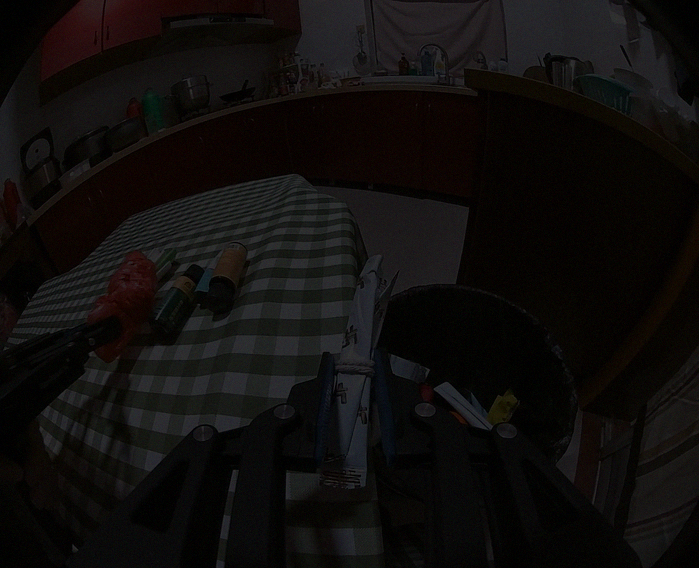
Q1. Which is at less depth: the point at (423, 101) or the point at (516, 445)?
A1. the point at (516, 445)

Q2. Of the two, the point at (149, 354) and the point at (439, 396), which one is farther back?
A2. the point at (439, 396)

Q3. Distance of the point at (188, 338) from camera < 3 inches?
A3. no

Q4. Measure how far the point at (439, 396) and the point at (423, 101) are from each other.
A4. 63.0 inches

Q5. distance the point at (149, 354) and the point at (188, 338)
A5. 1.6 inches

